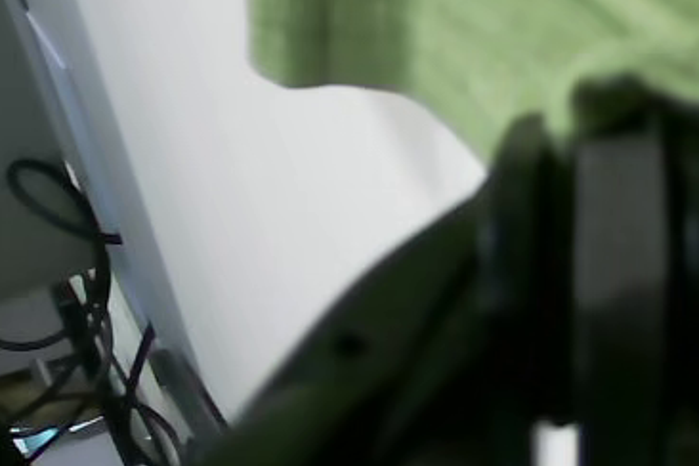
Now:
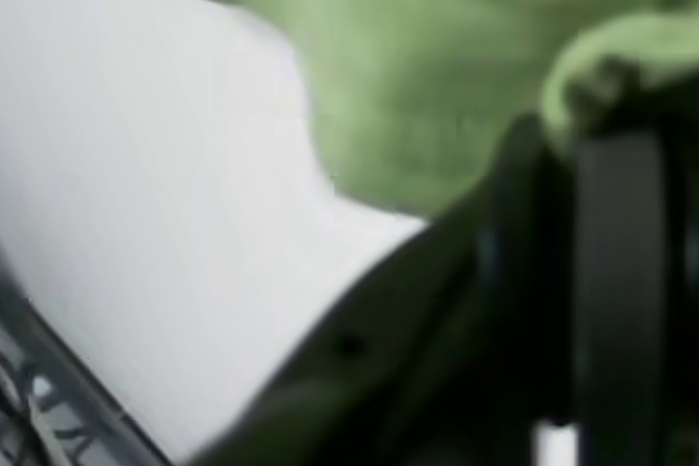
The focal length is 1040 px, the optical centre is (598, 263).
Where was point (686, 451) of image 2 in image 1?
on the gripper
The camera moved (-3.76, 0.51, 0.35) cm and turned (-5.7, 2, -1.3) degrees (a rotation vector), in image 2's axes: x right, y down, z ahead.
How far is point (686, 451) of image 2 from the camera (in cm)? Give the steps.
In image 1: it moves with the camera, so can't triangulate
Depth by eye: about 9.9 cm
